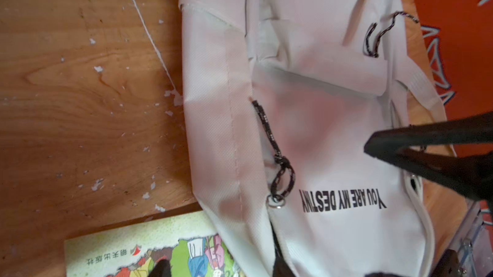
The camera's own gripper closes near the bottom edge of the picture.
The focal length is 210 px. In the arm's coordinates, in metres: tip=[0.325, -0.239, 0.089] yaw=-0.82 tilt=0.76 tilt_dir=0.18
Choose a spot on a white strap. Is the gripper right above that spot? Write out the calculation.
White strap: pixel (411, 76)
Going straight down, the gripper lands at: (175, 237)
Gap right in the picture ≈ 0.358 m
Gap up in the picture ≈ 0.191 m
Picture right, in the arm's axes = (cos(yaw), sin(yaw)) = (cos(-0.82), sin(-0.82)) = (0.682, -0.731)
Picture up, in the arm's axes = (-sin(yaw), cos(yaw)) = (0.731, 0.682)
Move = gap right * picture right + gap up * picture up = 0.358 * (0.682, -0.731) + 0.191 * (0.731, 0.682) = (0.384, -0.131) m
New position = tip + move = (0.325, -0.239) + (0.384, -0.131) = (0.709, -0.370) m
Distance to move = sqrt(0.384^2 + (-0.131)^2) = 0.406 m
Lined up (within 0.02 m)? 0.406 >= 0.02, so no
